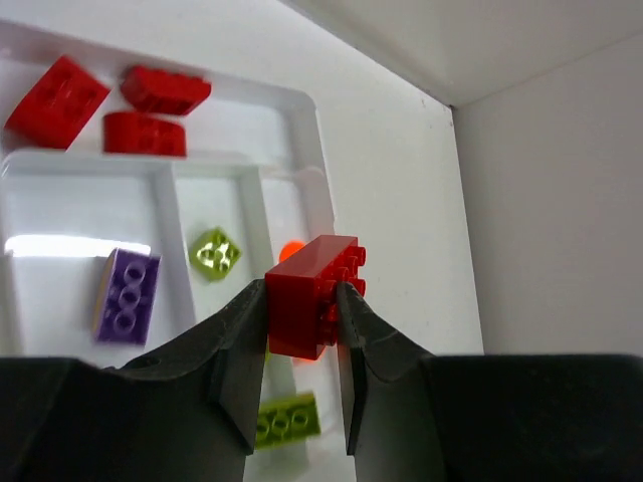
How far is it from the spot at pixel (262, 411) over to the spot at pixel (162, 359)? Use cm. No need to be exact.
26 centimeters.
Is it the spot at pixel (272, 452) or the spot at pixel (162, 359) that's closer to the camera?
The spot at pixel (162, 359).
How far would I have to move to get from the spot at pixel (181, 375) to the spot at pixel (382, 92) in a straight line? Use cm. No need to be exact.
58 centimeters.
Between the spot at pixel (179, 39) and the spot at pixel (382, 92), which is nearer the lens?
The spot at pixel (179, 39).
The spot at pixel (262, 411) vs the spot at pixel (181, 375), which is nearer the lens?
The spot at pixel (181, 375).
